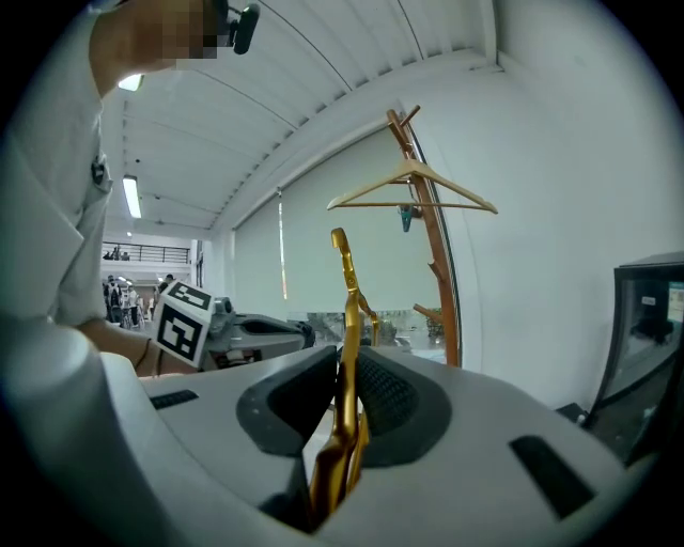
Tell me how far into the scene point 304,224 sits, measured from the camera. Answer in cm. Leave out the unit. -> 178.2
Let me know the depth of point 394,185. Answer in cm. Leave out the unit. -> 119.8
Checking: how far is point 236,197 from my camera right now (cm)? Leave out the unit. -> 242.9
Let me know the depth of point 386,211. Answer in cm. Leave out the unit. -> 124.3
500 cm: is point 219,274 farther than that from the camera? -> No
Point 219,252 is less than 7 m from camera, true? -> Yes
